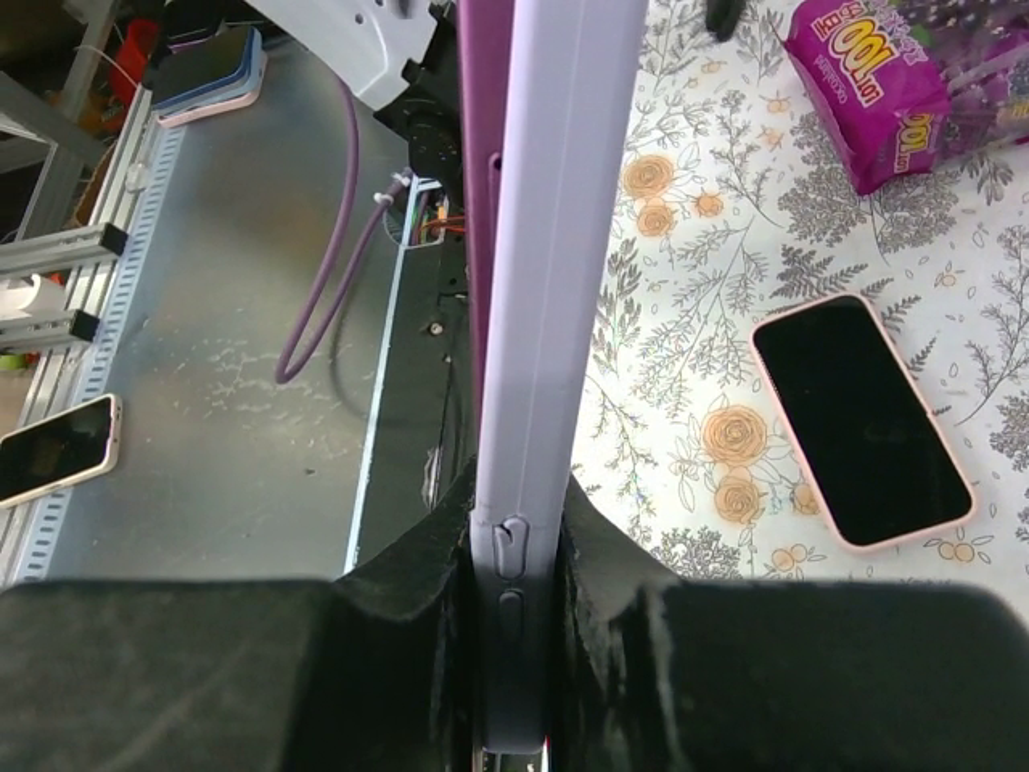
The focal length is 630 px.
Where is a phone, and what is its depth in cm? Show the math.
Location: (888, 481)
Edge pixels: (795, 308), (915, 534)
Size in pixels = √((915 − 795)² + (534 − 308)²) = 256 px
True size ≈ 14.8 cm
Distance = focal length × true size ÷ size in pixels = 630 × 14.8 ÷ 256 = 36.4 cm
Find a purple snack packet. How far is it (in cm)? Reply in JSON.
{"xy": [917, 84], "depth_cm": 35.3}
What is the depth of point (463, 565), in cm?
8.9
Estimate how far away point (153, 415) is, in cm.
59.7
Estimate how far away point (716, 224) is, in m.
0.45
